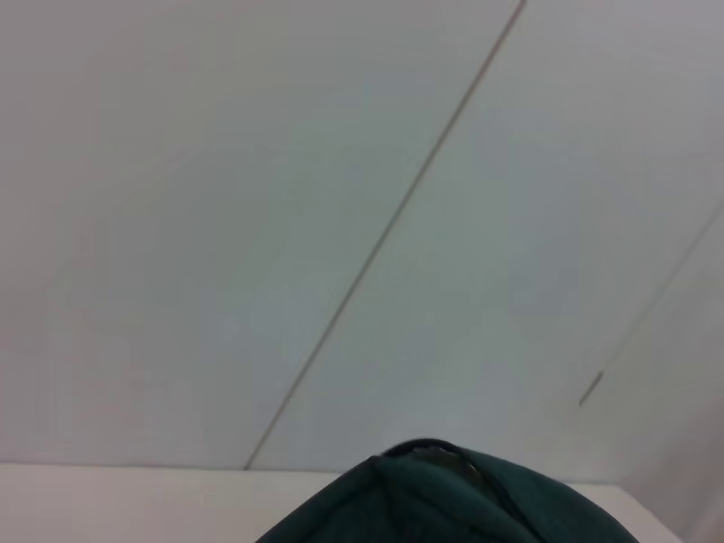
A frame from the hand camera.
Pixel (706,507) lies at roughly 124.4 cm from the camera.
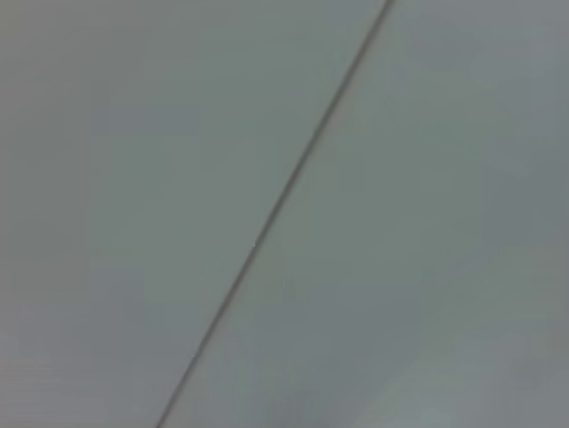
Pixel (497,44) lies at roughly 49.5 cm from the camera.
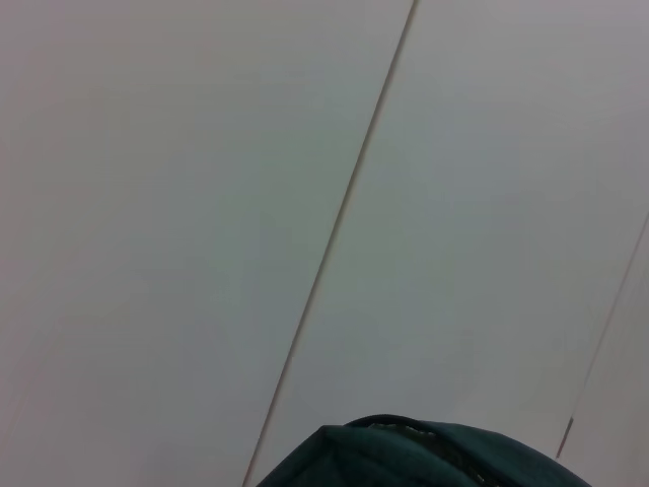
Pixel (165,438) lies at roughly 33.4 cm from the camera.
